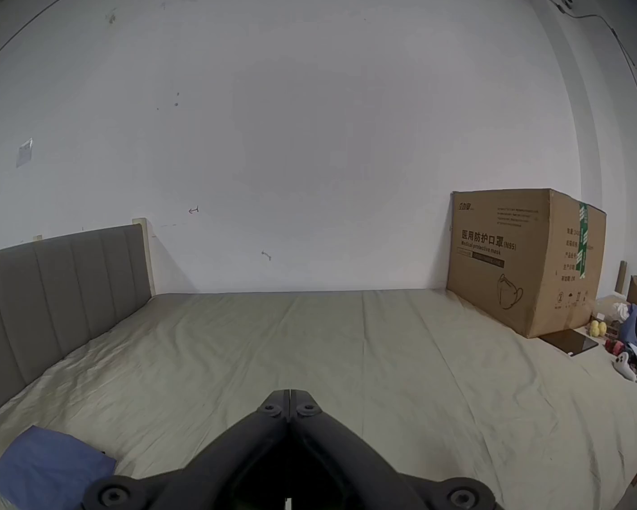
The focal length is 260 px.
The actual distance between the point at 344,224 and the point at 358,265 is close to 202mm.
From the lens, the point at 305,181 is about 1114mm away.
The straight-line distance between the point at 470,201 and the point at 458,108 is 536mm.
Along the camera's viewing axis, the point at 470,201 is 1053mm out.
